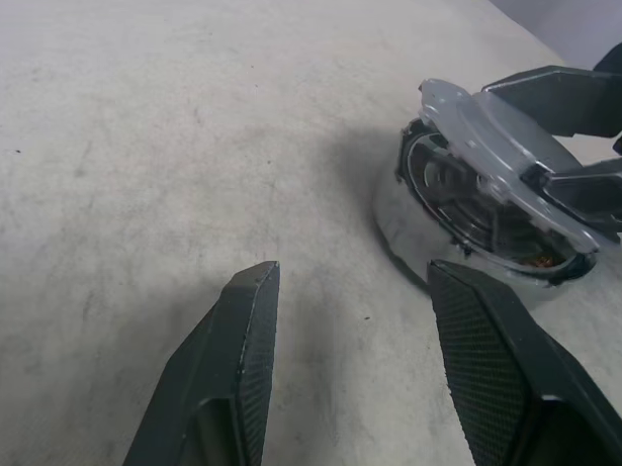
How far away from the viewer does the motor housing at (412, 221) sit? (Unit: mm) Answer: 143 millimeters
From this vantage point, how far off is point (176, 257)? (Unit: mm) Answer: 116 millimeters
What depth does the camera see point (167, 146) at? (Unit: mm) Answer: 143 millimeters
The spoked rotor at (460, 191) is how far from the camera? (Unit: mm) Answer: 140 millimeters
how far is the lid at (491, 125) from the spoked rotor at (460, 191) in real life
(Unit: mm) Answer: 25 millimeters
What's the camera's distance to point (121, 87)? (Unit: mm) Answer: 154 millimeters
Tell me whether the lid at (491, 125) is closer to the camera than point (285, 47). True or false? Answer: true
depth check: point (349, 356) beyond point (218, 162)? True or false? Answer: false
